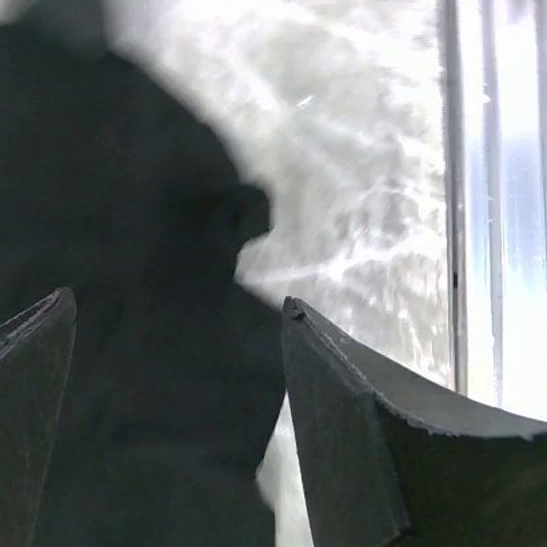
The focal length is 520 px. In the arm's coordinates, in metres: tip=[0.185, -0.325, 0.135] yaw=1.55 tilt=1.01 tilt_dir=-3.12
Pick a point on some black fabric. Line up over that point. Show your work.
Black fabric: pixel (50, 168)
Spot straight below the gripper: (202, 310)
Offset right in the image ≈ -0.081 m
Offset up in the image ≈ 0.072 m
Image right, in the arm's axes = (cos(yaw), sin(yaw)) = (cos(1.55), sin(1.55)) = (0.021, 1.000)
Image up, in the arm's axes = (-sin(yaw), cos(yaw)) = (-1.000, 0.021)
Move = offset right · image right + offset up · image up = -0.081 · (0.021, 1.000) + 0.072 · (-1.000, 0.021) = (-0.074, -0.079) m
Target = tip + move = (0.185, -0.325) + (-0.074, -0.079) = (0.111, -0.404) m
Length of the move = √((-0.074)² + (-0.079)²) = 0.108 m
Lined up already (within 0.02 m)? 0.108 ≥ 0.02, so no
